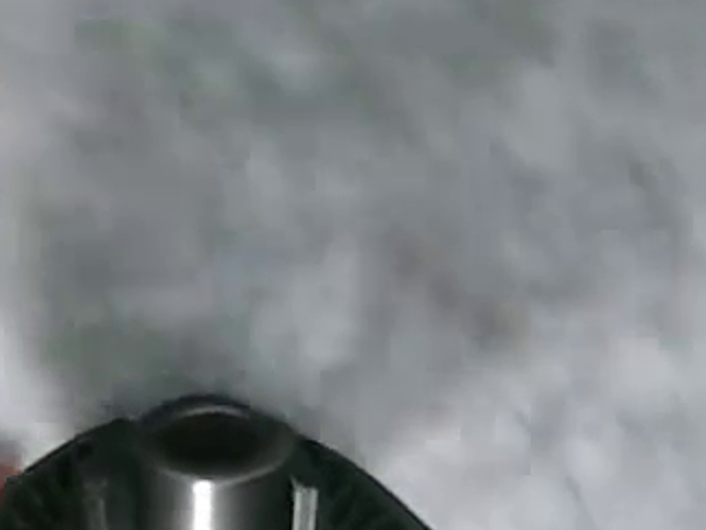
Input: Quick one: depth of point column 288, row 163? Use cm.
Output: Around 9.9 cm
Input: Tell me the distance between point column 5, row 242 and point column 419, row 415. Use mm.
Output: Around 51 mm
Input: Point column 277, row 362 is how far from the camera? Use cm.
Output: Around 11.1 cm
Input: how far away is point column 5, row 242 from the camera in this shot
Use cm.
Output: Around 10.0 cm
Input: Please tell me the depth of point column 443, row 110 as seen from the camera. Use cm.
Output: Around 9.8 cm
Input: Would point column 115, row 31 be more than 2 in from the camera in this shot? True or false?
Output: True
